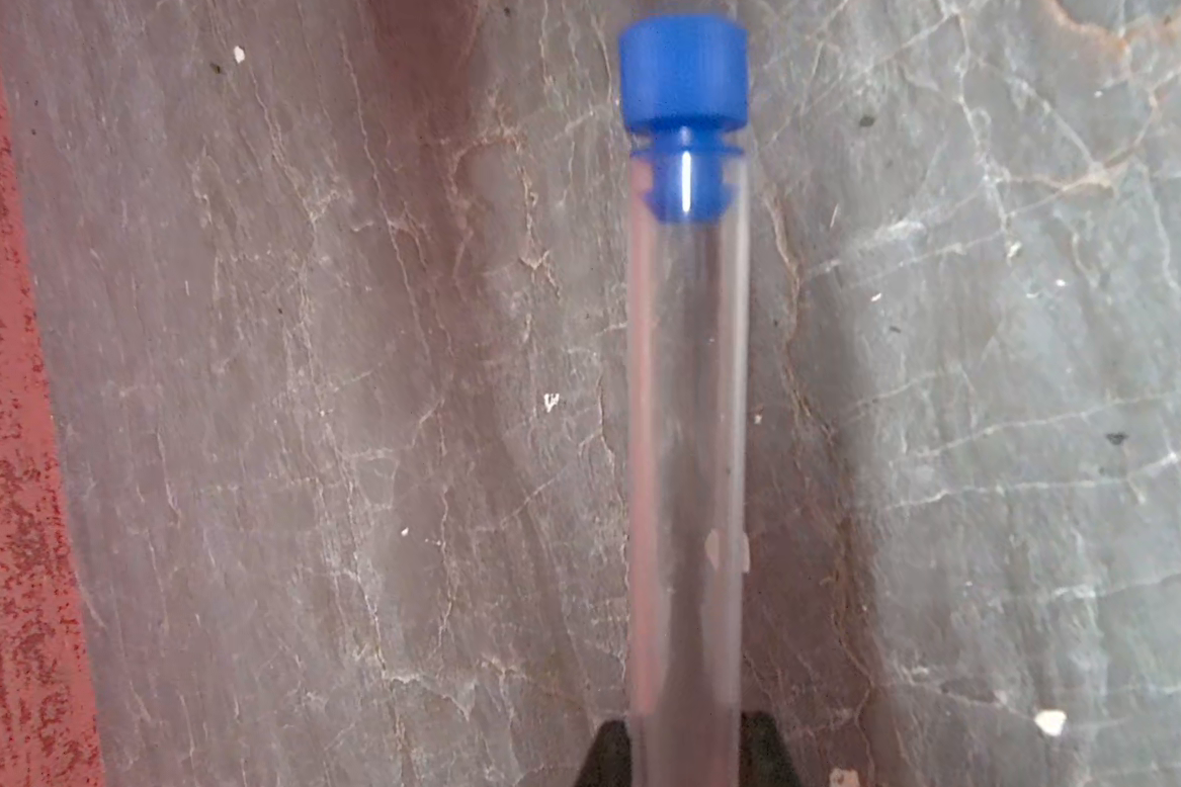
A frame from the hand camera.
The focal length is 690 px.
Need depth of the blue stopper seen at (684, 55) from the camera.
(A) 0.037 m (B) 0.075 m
B
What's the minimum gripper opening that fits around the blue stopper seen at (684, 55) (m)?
0.014 m.
